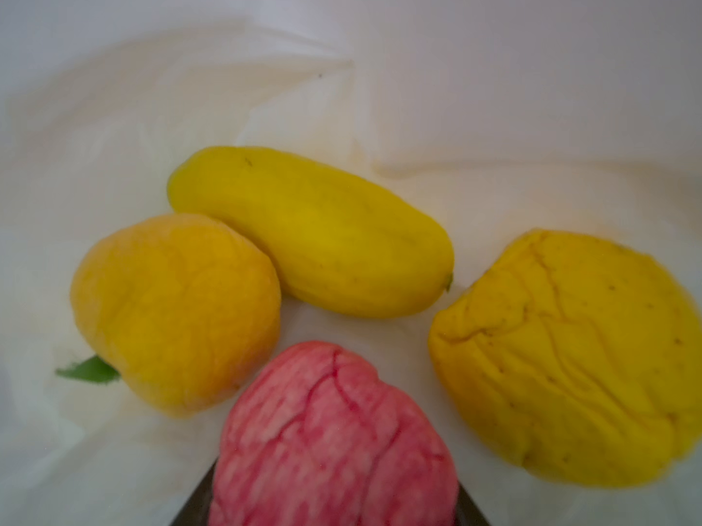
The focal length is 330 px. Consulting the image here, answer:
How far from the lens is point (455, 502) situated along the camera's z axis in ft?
0.216

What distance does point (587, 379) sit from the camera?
0.259ft

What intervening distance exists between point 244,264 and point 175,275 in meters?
0.021

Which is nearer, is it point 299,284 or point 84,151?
point 299,284

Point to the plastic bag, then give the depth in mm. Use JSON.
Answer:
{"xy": [23, 178], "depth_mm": 194}

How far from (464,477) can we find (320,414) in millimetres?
78

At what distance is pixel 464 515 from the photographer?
64 mm

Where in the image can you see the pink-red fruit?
(326, 440)

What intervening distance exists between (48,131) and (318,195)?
0.758ft

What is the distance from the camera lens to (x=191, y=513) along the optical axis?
5.9 cm

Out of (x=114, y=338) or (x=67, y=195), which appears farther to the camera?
(x=67, y=195)

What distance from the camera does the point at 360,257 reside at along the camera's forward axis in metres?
0.116

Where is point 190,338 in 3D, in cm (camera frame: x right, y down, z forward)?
(-4.7, 2.1, 9.1)

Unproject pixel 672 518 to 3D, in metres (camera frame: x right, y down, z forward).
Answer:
(0.107, 0.080, 0.112)

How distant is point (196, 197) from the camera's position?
13.0 cm

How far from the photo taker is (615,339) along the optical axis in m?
0.081

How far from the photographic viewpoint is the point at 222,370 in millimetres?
96

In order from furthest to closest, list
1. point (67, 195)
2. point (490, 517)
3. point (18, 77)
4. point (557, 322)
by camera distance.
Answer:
point (18, 77), point (67, 195), point (490, 517), point (557, 322)

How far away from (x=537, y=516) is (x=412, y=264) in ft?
0.292
